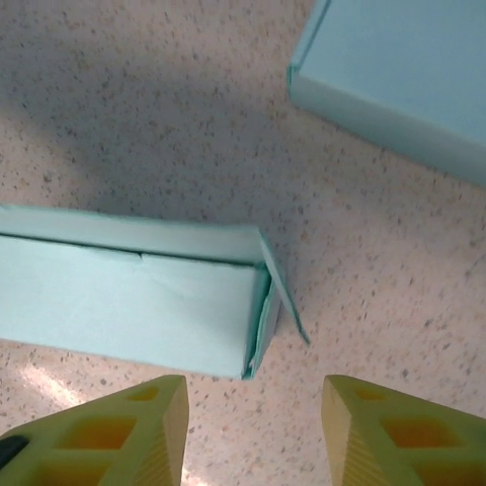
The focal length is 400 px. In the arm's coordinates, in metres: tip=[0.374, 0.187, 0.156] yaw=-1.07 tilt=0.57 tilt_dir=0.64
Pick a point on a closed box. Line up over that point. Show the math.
Closed box: pixel (439, 80)
Where the gripper would land: (265, 360)
Gap right in the image ≈ 0.085 m
Gap up in the image ≈ 0.127 m
Image right, in the arm's axes = (cos(yaw), sin(yaw)) = (cos(-1.07), sin(-1.07)) = (0.480, -0.877)
Image up, in the arm's axes = (-sin(yaw), cos(yaw)) = (0.877, 0.480)
Move = gap right * image right + gap up * image up = 0.085 * (0.480, -0.877) + 0.127 * (0.877, 0.480) = (0.152, -0.014) m
Goal = tip + move = (0.374, 0.187) + (0.152, -0.014) = (0.526, 0.173) m
Length of the move = sqrt(0.152^2 + (-0.014)^2) = 0.153 m
Lined up to begin with (within 0.02 m)? 0.153 >= 0.02, so no
